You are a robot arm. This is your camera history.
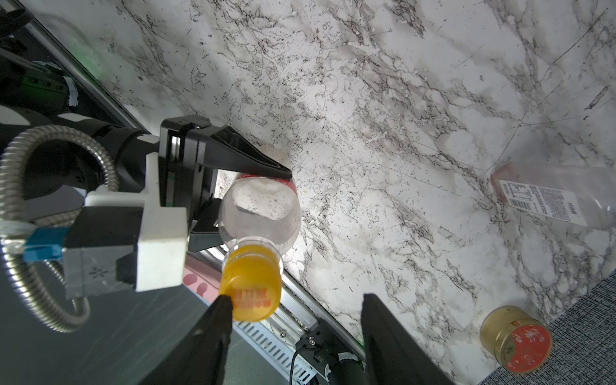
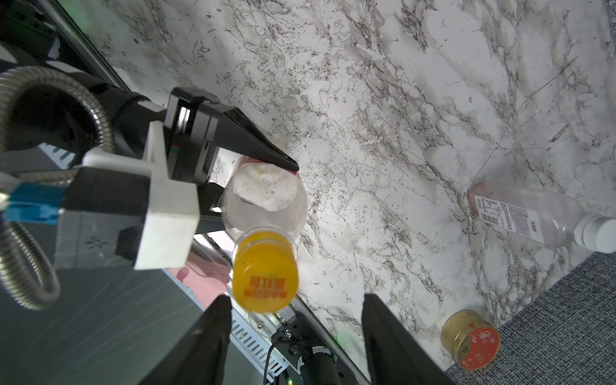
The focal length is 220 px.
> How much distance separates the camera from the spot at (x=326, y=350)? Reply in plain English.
The image puts the spot at (x=326, y=350) at a depth of 39.5 cm.
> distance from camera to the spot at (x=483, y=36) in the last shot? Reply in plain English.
Seen from the camera, the spot at (x=483, y=36) in the last shot lies at a depth of 33.9 cm.
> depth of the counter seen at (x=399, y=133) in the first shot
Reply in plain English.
The distance from the camera to the counter seen at (x=399, y=133) in the first shot is 33.2 cm.
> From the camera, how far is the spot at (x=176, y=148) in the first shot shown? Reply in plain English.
The spot at (x=176, y=148) in the first shot shown appears at a camera distance of 15.4 cm.
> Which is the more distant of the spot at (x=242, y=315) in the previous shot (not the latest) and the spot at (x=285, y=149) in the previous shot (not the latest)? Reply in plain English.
Ranking the spot at (x=242, y=315) in the previous shot (not the latest) and the spot at (x=285, y=149) in the previous shot (not the latest) by depth, the farther comes out as the spot at (x=285, y=149) in the previous shot (not the latest).
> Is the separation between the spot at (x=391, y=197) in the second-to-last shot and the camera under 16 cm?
No.
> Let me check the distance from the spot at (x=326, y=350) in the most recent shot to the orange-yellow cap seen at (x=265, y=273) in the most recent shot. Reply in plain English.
The actual distance between the spot at (x=326, y=350) in the most recent shot and the orange-yellow cap seen at (x=265, y=273) in the most recent shot is close to 38.9 cm.
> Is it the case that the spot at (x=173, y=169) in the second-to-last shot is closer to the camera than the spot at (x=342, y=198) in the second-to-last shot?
Yes.
